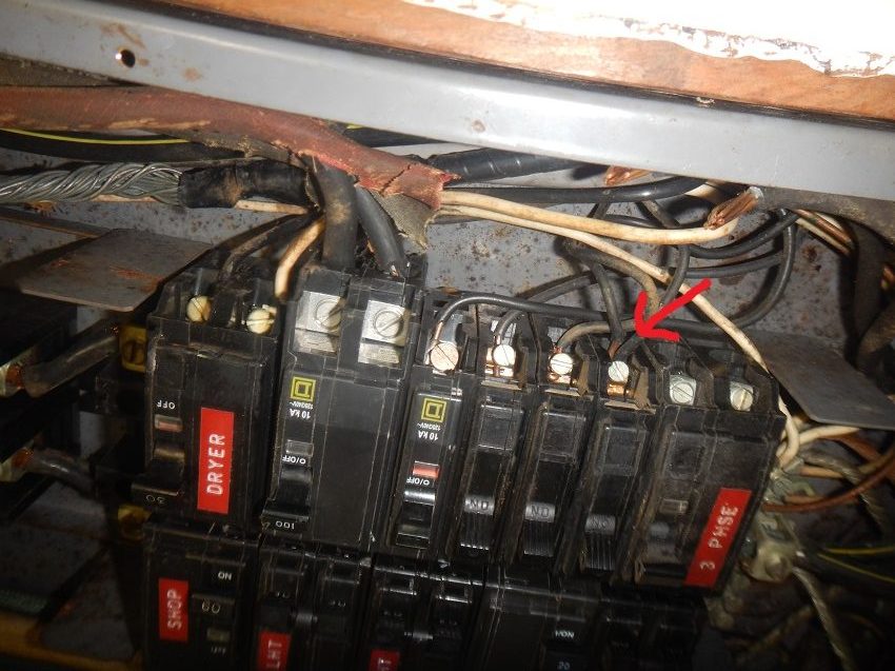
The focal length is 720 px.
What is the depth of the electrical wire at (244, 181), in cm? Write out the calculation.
Endpoints: (178, 185), (306, 182)
Physical size ≈ 4.3 cm
Size in pixels = √((306 − 178)² + (185 − 182)²) = 128 px
Distance from the camera = focal length × physical size ÷ size in pixels = 720 × 4.3 ÷ 128 = 24.2 cm
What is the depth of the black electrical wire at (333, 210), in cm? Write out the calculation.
Endpoints: (330, 166), (344, 271)
Physical size ≈ 3.4 cm
Size in pixels = √((344 − 330)² + (271 − 166)²) = 106 px
Distance from the camera = focal length × physical size ÷ size in pixels = 720 × 3.4 ÷ 106 = 23.1 cm
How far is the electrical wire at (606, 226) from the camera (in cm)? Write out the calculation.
Endpoints: (442, 206), (727, 236)
Physical size ≈ 9.0 cm
Size in pixels = √((727 − 442)² + (236 − 206)²) = 287 px
Distance from the camera = focal length × physical size ÷ size in pixels = 720 × 9.0 ÷ 287 = 22.6 cm
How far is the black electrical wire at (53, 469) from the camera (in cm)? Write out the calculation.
Endpoints: (12, 457), (94, 487)
Physical size ≈ 3.6 cm
Size in pixels = √((94 − 12)² + (487 − 457)²) = 87 px
Distance from the camera = focal length × physical size ÷ size in pixels = 720 × 3.6 ÷ 87 = 29.8 cm
